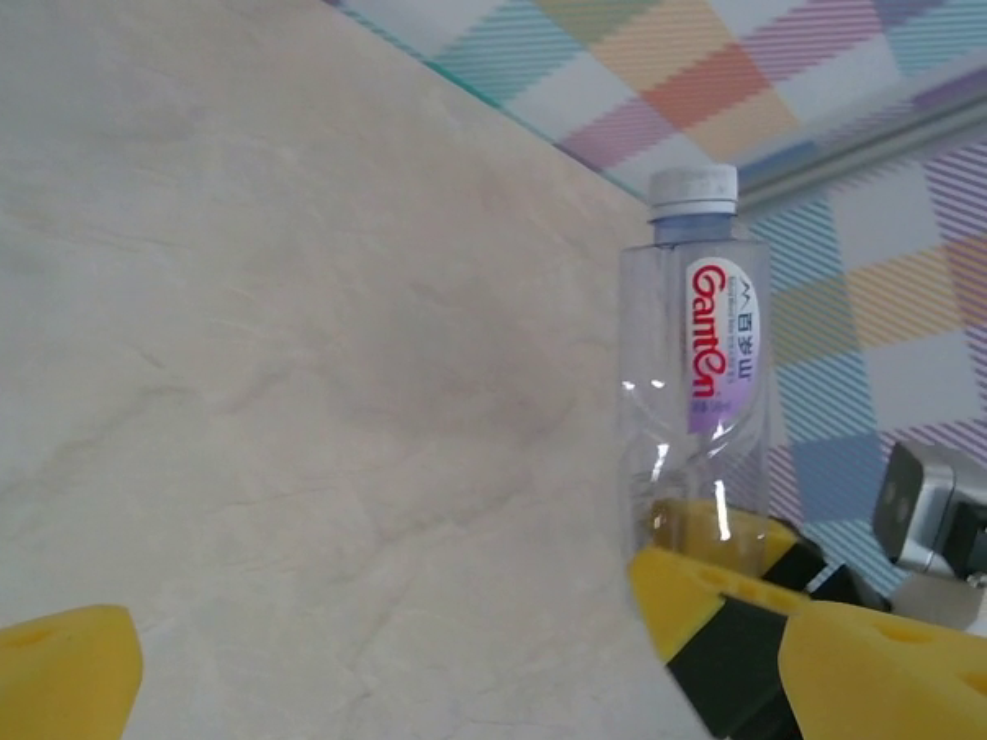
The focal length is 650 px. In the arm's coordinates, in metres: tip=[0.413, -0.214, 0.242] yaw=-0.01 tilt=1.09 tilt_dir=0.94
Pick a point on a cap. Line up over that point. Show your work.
Cap: pixel (680, 189)
Going straight down, the gripper lands at: (8, 632)
Error right in the image ~ 0.130 m
Error up in the image ~ 0.154 m
Image right, in the arm's axes = (cos(yaw), sin(yaw)) = (cos(-0.01), sin(-0.01)) = (1.000, -0.010)
Image up, in the arm's axes = (-sin(yaw), cos(yaw)) = (0.010, 1.000)
Move = error right * image right + error up * image up = 0.130 * (1.000, -0.010) + 0.154 * (0.010, 1.000) = (0.132, 0.153) m
Target = tip + move = (0.413, -0.214) + (0.132, 0.153) = (0.545, -0.061) m
Distance to move = sqrt(0.132**2 + 0.153**2) = 0.202 m
Lined up already (within 0.02 m)? 0.202 >= 0.02, so no
